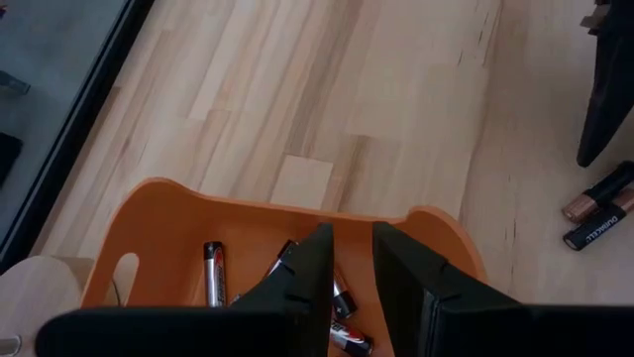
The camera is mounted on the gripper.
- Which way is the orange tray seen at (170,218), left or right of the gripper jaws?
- Left
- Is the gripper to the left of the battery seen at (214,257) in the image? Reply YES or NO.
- NO
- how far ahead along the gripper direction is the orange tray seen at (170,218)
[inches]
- About 3.7 inches
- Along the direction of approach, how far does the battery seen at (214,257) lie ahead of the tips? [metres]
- About 0.105 metres
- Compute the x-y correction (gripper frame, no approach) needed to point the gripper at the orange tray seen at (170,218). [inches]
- Left by 4.3 inches; down by 1.6 inches
